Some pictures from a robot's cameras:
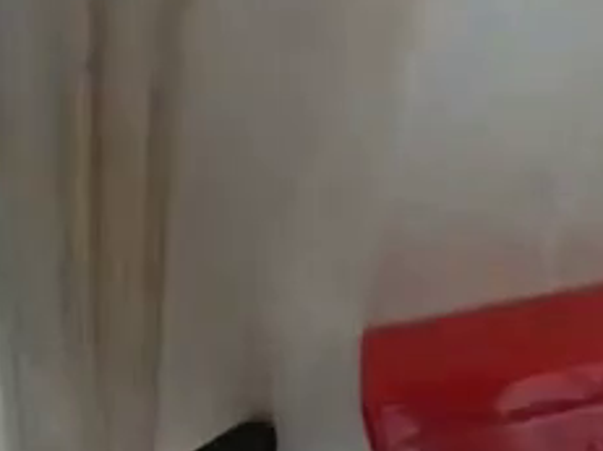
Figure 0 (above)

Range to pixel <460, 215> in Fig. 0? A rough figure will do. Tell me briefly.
About 101 millimeters.
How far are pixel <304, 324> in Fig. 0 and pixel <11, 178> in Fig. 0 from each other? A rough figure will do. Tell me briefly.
Approximately 38 millimeters.
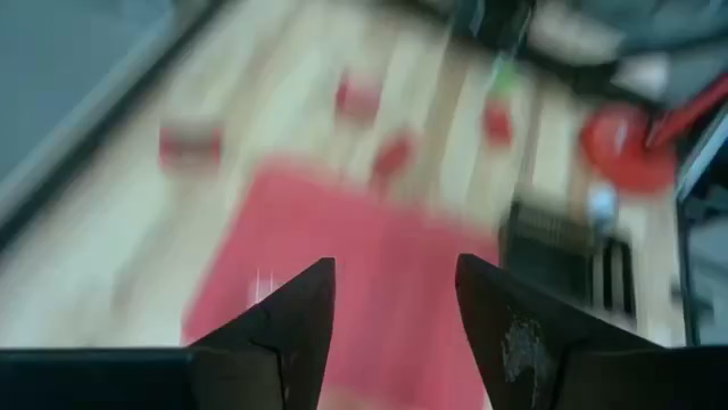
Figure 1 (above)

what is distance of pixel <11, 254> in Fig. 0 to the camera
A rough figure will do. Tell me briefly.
107 millimeters.
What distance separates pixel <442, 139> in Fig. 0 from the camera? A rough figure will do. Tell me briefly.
Depth: 98 millimeters.
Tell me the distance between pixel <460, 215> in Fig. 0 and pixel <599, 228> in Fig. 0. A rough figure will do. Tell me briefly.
Estimated: 17 millimeters.
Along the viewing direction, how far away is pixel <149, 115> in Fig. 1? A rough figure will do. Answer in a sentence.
I'd say 411 millimeters.
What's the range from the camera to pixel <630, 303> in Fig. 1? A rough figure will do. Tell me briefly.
430 millimeters, roughly.
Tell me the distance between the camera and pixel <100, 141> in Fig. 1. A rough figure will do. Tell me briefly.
386 millimeters, roughly.
